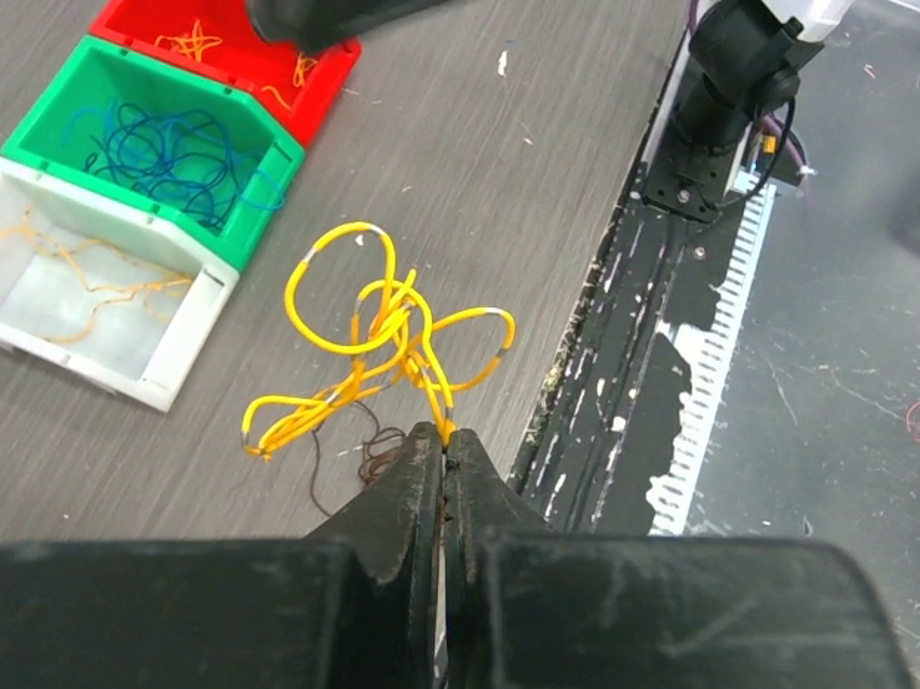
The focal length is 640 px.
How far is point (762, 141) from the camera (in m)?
0.608
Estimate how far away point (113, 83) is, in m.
0.514
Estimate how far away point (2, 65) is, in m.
0.568
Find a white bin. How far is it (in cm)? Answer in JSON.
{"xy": [24, 302], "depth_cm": 50.3}
